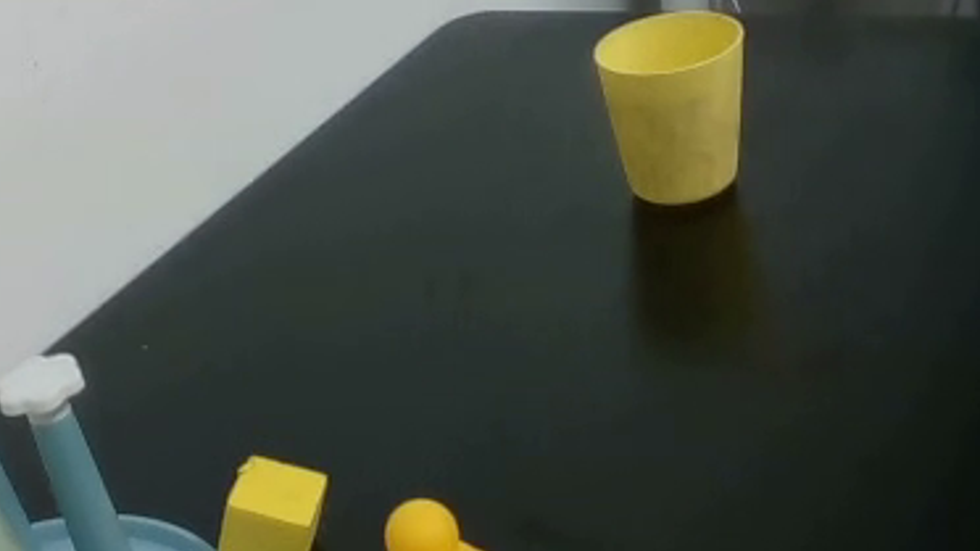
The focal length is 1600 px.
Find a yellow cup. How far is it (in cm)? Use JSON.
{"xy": [670, 67], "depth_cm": 90.6}
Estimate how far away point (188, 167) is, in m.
1.000
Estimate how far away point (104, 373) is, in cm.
85.9
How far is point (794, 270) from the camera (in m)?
0.804
